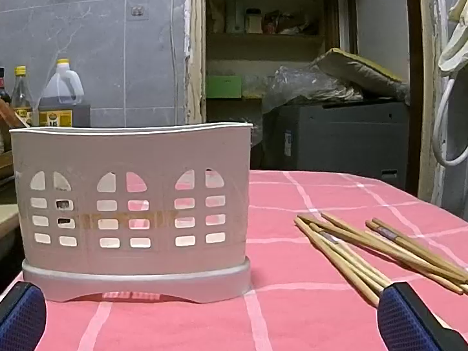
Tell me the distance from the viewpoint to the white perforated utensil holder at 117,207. 26.5 cm
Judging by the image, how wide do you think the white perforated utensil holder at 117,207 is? 11.4 cm
